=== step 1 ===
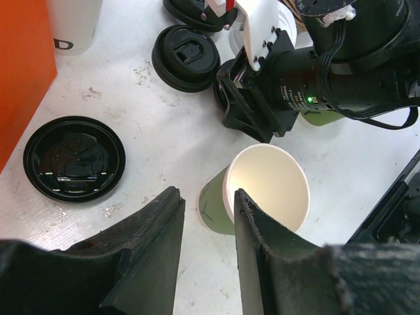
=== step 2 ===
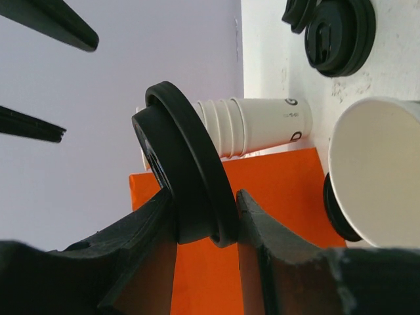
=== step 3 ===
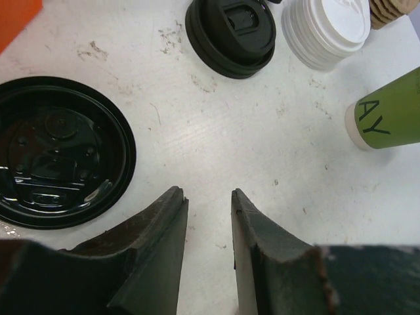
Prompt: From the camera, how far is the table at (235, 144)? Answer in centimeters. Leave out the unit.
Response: 25.3

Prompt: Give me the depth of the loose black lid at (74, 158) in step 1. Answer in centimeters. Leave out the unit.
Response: 28.9

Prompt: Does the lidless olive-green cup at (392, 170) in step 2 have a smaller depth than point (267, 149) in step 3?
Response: yes

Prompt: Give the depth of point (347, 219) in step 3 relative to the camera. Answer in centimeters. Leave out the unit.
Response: 30.5

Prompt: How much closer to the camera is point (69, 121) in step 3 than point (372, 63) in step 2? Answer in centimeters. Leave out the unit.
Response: 10.5

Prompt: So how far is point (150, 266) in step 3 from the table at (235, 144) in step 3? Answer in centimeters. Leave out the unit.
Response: 18.4

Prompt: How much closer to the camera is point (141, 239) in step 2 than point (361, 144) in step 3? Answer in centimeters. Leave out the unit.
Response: 25.8

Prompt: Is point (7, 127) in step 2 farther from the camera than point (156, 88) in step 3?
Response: no

